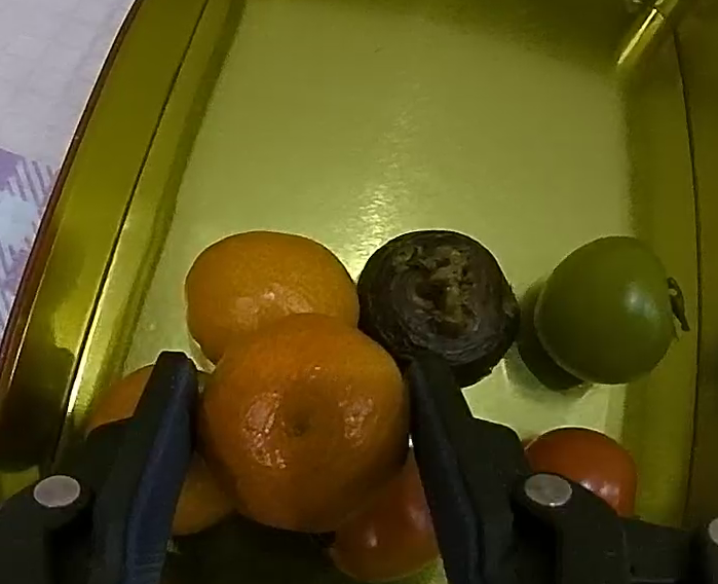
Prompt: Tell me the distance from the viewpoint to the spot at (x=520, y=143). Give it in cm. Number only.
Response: 18.8

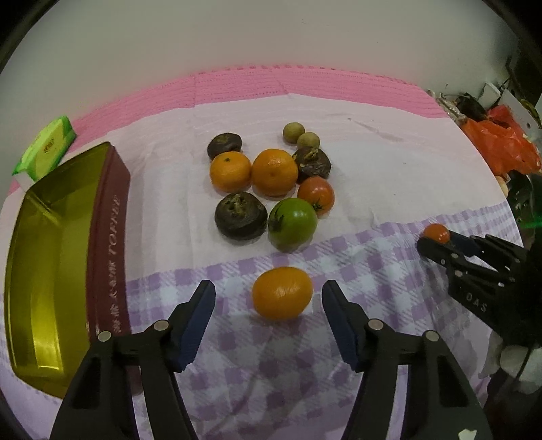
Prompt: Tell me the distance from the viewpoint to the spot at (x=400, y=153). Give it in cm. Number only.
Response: 21.2

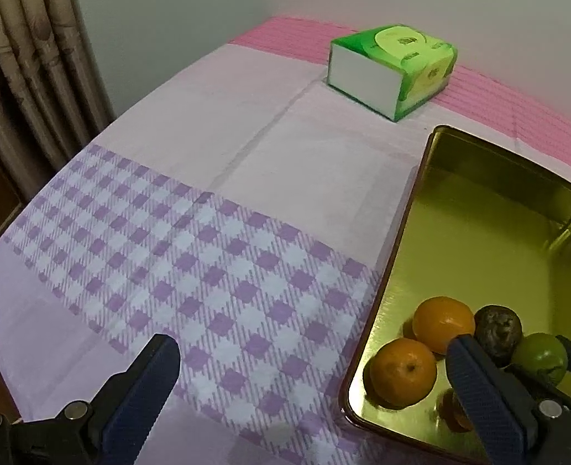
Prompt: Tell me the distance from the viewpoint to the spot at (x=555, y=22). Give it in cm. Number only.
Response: 28.2

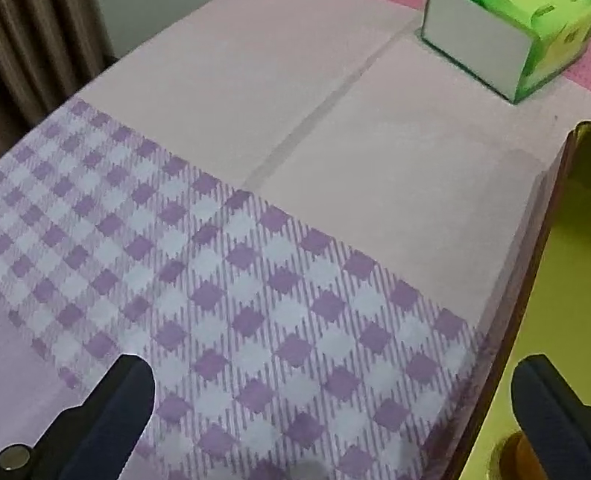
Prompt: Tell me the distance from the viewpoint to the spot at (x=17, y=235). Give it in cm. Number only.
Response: 24.1

